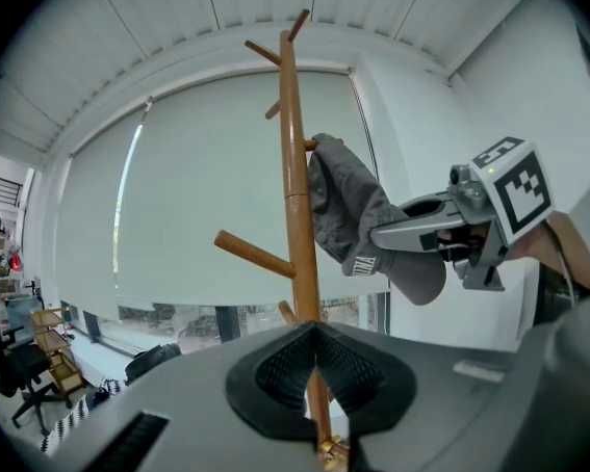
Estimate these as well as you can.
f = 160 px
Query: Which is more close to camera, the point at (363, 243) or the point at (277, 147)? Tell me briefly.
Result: Looks like the point at (363, 243).
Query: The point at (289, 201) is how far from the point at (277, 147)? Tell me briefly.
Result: Roughly 32.5 inches.
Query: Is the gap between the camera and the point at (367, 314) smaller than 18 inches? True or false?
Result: false
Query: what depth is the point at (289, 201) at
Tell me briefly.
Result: Roughly 7.2 inches from the viewpoint.
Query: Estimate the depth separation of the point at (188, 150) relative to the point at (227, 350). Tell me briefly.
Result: The point at (188, 150) sits 31.5 inches further back.
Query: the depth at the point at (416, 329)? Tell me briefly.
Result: Its depth is about 21.8 inches.
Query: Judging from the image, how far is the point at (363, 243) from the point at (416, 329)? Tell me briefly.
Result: Close to 29.6 inches.
